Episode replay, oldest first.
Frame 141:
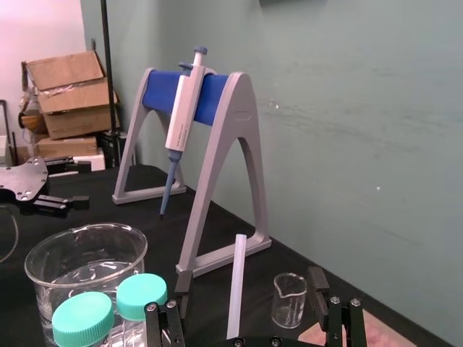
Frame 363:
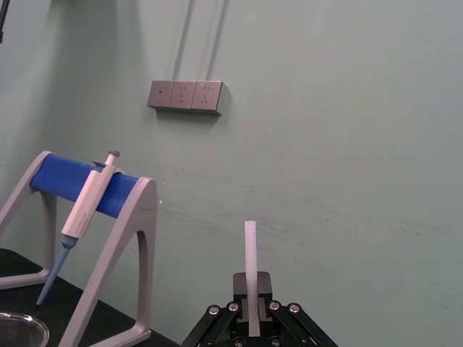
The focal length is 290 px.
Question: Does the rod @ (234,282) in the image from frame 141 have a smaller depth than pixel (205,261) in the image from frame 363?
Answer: Yes

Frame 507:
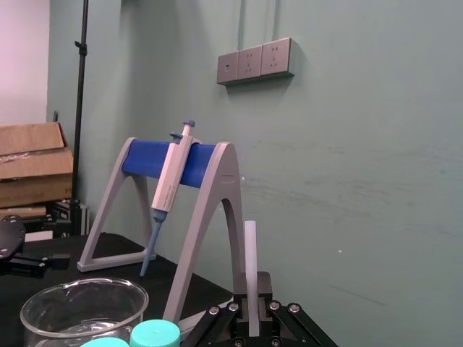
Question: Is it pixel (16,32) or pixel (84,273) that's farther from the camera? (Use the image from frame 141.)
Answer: pixel (16,32)

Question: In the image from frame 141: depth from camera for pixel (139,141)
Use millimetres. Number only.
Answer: 1721

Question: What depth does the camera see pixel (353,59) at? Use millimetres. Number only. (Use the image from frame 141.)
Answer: 607

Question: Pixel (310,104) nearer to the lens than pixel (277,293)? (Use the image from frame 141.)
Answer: No

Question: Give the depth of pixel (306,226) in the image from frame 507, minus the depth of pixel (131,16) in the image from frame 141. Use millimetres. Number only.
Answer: -745

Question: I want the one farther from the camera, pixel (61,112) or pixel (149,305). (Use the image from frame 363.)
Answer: pixel (61,112)

